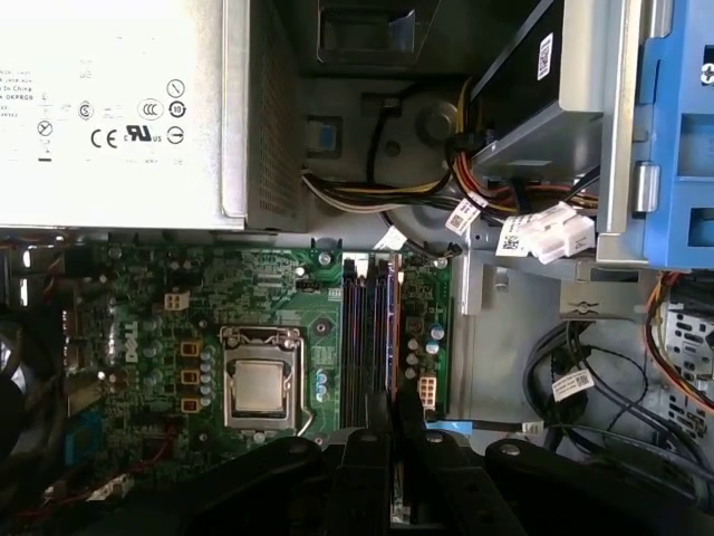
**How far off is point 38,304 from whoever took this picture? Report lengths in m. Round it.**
Around 0.22 meters.

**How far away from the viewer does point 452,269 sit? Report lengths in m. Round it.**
Point 452,269 sits about 0.28 meters away.

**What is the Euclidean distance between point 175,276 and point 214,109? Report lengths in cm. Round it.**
Best guess: 17 centimeters.

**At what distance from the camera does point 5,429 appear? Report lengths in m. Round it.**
Looks like 0.19 meters.

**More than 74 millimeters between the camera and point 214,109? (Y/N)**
Y.

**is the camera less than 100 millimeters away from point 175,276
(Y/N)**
N.

